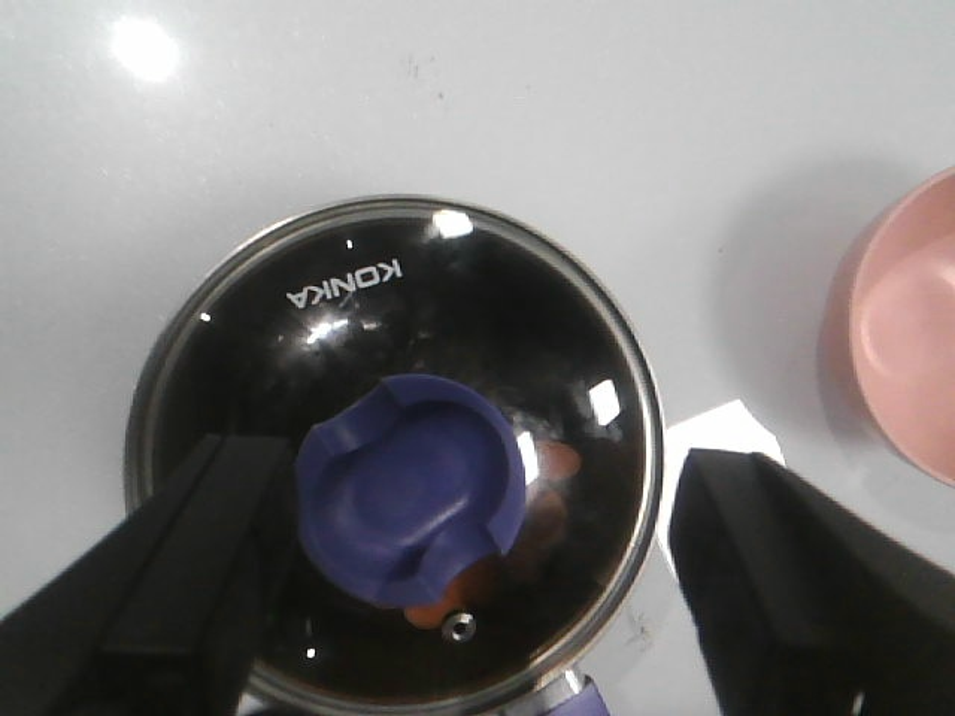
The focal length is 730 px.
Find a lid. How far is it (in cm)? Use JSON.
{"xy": [355, 294], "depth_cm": 23.4}
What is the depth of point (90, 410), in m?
0.314
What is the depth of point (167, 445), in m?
0.236
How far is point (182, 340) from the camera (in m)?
0.234
